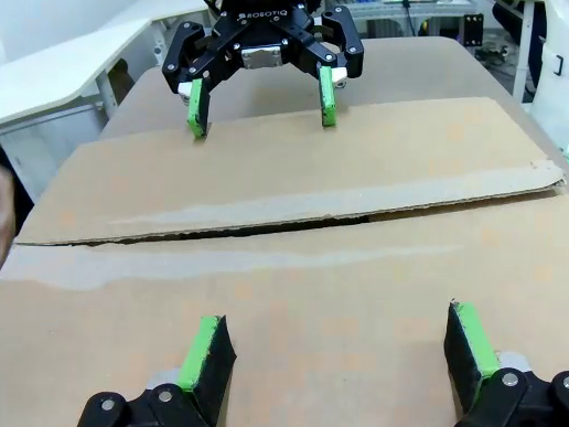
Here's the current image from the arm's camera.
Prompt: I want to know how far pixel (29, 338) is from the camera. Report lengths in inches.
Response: 6 in

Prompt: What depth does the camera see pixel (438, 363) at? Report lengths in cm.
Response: 13 cm

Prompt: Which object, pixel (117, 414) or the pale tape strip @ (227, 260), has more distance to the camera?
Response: the pale tape strip @ (227, 260)

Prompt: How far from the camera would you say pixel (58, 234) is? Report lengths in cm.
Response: 21 cm

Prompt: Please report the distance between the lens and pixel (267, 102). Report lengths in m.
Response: 0.53 m

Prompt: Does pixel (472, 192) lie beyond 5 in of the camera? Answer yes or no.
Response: yes

